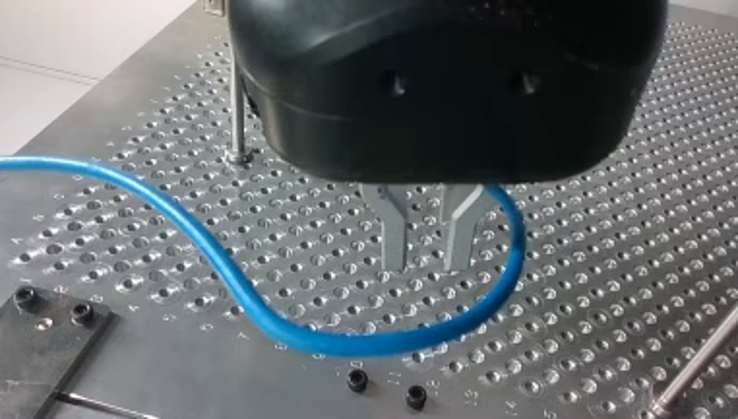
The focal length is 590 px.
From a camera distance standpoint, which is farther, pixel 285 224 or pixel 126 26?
pixel 126 26

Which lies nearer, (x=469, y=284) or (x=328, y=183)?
(x=469, y=284)

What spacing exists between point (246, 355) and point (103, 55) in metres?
1.53

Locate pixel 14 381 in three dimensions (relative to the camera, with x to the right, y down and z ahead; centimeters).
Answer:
(-16.0, 7.7, 26.7)

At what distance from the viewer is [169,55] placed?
0.51m

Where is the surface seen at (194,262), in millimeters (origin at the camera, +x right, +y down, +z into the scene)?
(-100, 31, 339)

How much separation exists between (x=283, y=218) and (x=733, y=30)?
25.83 inches

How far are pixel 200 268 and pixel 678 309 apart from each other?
0.29 metres

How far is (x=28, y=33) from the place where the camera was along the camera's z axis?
5.270 ft

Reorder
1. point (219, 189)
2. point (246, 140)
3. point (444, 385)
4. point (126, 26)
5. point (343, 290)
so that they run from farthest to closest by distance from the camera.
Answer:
point (126, 26), point (246, 140), point (219, 189), point (343, 290), point (444, 385)

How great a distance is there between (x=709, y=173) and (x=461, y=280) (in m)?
0.26

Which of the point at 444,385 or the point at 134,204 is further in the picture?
the point at 134,204

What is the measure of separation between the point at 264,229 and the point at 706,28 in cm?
63.9

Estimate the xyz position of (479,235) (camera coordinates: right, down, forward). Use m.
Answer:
(0.073, 0.017, 0.387)

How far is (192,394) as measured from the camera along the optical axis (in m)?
0.28

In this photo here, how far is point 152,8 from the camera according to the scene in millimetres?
1475

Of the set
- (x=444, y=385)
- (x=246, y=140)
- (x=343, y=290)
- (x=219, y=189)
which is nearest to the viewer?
(x=444, y=385)

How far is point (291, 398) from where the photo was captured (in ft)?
0.93

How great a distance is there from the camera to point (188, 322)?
308 millimetres

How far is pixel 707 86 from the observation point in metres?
0.60

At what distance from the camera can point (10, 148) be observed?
1443mm

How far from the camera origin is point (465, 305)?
341mm

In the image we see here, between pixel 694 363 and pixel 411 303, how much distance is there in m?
0.14
